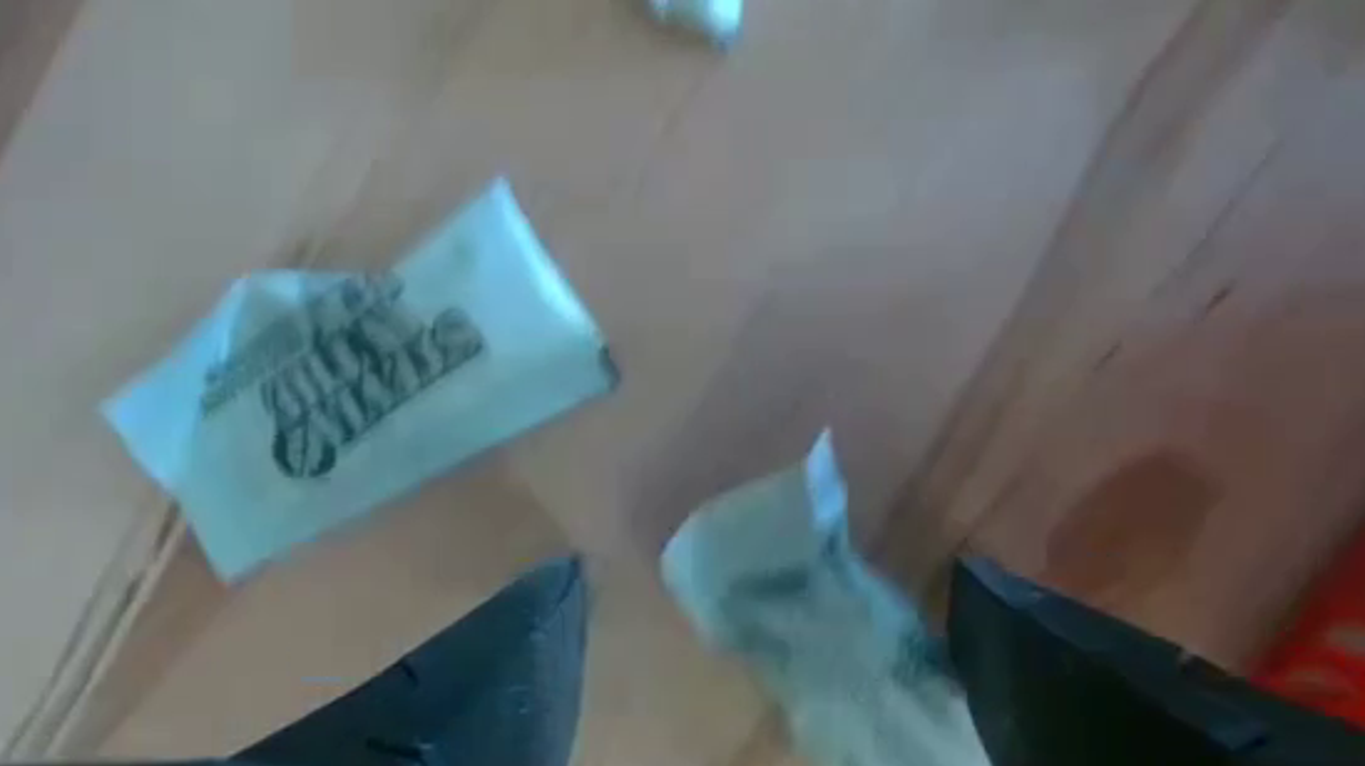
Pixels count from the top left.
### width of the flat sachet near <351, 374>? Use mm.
Just about 32 millimetres.

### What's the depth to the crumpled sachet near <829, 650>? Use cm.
Its depth is about 10.6 centimetres.

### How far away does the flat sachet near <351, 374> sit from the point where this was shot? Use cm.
Looks like 10.0 centimetres.

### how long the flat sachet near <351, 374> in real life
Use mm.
My estimate is 59 millimetres.

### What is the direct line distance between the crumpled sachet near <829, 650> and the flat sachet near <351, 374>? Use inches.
Looks like 2.8 inches.

